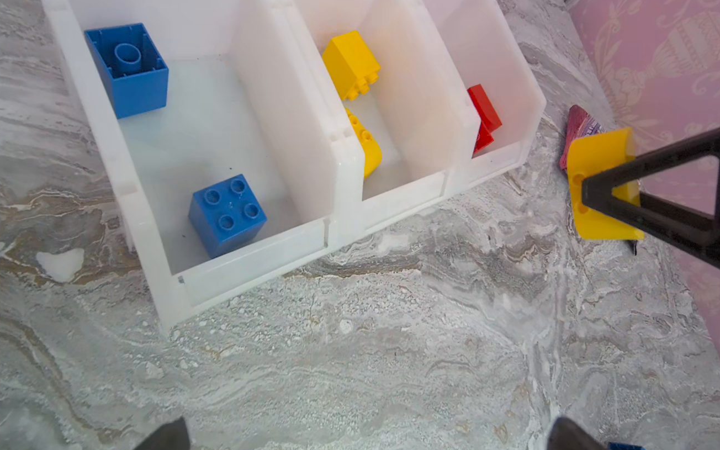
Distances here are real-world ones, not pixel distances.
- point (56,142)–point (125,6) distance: 8.7cm
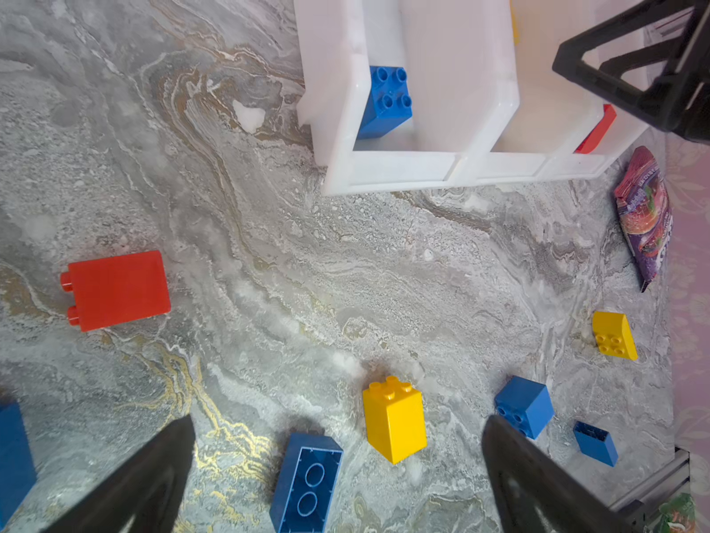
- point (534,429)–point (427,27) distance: 34.3cm
